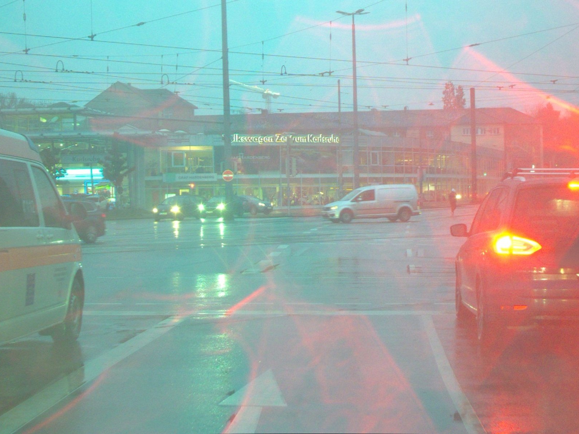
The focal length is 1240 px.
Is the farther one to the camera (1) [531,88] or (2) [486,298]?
(1) [531,88]

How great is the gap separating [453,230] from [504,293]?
779mm

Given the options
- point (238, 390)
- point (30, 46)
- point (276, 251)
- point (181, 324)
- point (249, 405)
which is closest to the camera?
point (249, 405)

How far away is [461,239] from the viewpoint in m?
11.8

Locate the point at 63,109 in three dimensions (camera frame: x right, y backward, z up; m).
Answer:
(-3.60, -19.79, 1.71)

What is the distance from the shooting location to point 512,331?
11898mm

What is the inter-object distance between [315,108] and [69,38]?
48004 mm

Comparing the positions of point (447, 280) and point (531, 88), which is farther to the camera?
point (531, 88)

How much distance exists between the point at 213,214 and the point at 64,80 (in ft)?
157

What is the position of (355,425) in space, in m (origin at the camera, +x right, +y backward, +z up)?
(0.44, -8.27, -1.38)

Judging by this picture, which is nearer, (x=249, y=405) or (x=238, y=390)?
(x=249, y=405)

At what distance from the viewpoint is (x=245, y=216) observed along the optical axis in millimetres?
67657

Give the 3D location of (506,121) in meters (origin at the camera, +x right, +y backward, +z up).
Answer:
(3.54, -20.20, 1.55)

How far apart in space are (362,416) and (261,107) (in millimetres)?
59352

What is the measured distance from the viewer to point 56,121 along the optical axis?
1968 cm

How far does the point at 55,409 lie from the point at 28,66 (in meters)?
11.8

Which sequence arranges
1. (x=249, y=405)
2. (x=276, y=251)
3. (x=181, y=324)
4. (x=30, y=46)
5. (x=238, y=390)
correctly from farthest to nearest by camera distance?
(x=276, y=251)
(x=30, y=46)
(x=181, y=324)
(x=238, y=390)
(x=249, y=405)

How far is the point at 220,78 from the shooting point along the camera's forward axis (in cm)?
6726

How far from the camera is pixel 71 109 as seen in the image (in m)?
19.7

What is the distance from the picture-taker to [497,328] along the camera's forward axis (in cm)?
1172

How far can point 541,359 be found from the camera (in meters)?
11.7

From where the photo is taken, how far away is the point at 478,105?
66.3 ft

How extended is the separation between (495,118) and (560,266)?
347 inches
